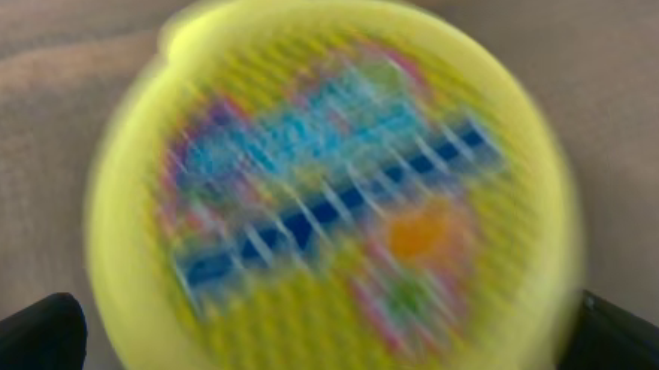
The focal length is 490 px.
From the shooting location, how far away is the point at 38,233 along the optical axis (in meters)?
0.139

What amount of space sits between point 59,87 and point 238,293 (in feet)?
0.456

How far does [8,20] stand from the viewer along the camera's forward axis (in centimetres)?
15.8

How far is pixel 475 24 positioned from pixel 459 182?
130 millimetres

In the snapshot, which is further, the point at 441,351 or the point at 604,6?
the point at 604,6

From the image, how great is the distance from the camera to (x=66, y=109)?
15.0 cm

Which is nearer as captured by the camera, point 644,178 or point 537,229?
point 537,229

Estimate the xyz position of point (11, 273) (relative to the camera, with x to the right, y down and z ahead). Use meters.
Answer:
(-0.090, 0.025, 0.135)

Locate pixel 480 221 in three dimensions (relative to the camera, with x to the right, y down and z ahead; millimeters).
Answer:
(15, 3, 48)

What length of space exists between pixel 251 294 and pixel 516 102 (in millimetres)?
34

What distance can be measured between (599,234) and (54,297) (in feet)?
0.458

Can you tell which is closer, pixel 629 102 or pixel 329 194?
pixel 329 194

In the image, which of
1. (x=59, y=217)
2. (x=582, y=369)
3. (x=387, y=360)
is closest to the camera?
(x=387, y=360)

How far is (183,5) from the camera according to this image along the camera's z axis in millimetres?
161

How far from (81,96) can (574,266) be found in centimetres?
15.7

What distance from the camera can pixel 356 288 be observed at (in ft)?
0.149

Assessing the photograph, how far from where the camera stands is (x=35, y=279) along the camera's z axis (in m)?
0.135

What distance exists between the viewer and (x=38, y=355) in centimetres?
8.3

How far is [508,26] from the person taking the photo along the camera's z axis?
0.531 ft

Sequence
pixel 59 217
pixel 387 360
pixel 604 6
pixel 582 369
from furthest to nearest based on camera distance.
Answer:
pixel 604 6 > pixel 59 217 > pixel 582 369 > pixel 387 360

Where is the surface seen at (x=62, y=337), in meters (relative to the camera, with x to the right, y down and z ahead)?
(-0.050, 0.028, 0.090)

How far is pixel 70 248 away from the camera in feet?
0.452

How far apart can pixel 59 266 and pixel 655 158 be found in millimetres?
179
